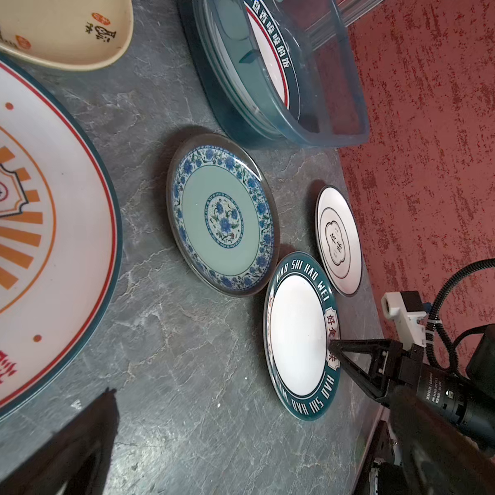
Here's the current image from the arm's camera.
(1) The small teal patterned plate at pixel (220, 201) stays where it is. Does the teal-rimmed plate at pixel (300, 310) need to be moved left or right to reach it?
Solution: left
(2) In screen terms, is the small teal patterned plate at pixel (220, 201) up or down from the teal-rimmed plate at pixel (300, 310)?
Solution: up
